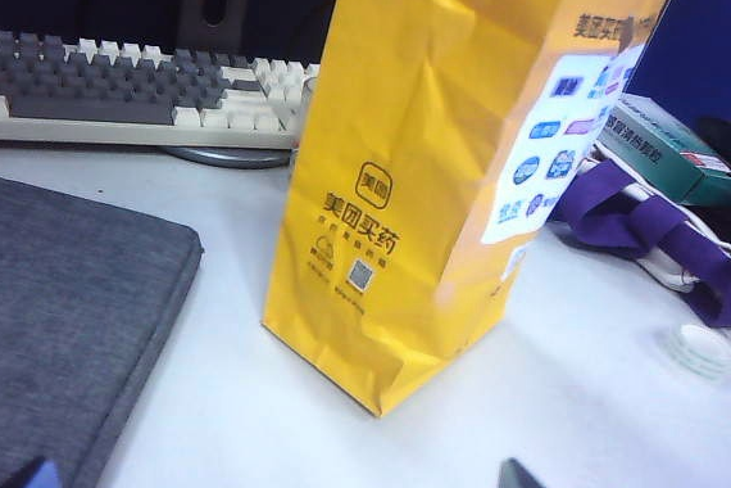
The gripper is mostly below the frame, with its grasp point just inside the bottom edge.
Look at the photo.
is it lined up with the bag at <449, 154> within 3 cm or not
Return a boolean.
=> false
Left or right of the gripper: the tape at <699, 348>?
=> My answer: right.
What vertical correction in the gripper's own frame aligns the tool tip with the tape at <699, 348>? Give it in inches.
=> You'd move 8.0 in down.
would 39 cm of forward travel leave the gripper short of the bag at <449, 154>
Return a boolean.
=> false
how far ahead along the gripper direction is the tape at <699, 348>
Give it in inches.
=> 10.7 in from the fingertips.
